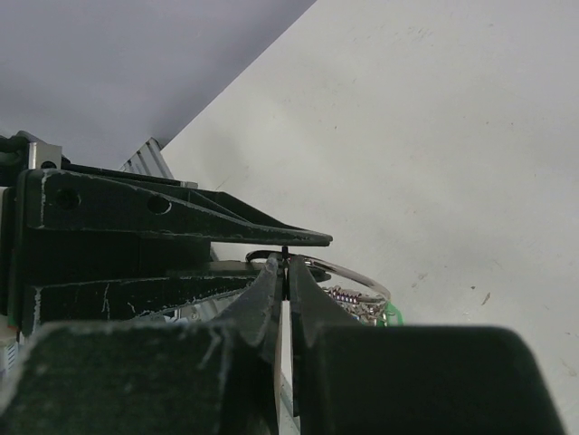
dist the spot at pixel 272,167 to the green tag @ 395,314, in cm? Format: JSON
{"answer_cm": 30.5}

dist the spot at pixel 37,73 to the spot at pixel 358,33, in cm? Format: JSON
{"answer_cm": 56.2}

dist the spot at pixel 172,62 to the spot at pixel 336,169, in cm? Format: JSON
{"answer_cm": 43.2}

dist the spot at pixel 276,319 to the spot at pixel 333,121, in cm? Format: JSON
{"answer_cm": 51.4}

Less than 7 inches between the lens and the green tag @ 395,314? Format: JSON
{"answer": false}

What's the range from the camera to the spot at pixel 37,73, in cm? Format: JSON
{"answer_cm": 60.3}

